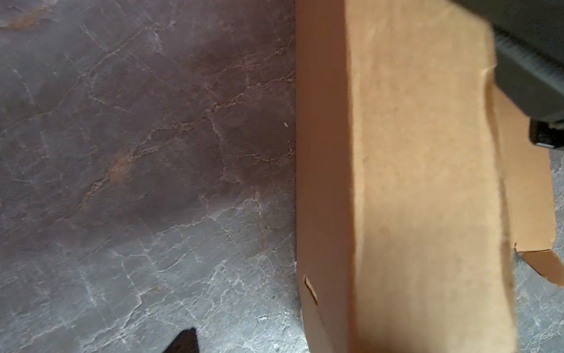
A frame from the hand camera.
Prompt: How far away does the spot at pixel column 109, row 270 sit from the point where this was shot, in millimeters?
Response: 194 millimeters

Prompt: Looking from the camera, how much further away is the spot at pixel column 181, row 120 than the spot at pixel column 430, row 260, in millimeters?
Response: 134 millimeters

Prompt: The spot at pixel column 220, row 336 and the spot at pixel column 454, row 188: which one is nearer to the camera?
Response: the spot at pixel column 454, row 188

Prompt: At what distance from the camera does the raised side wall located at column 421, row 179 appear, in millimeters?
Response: 73 millimeters

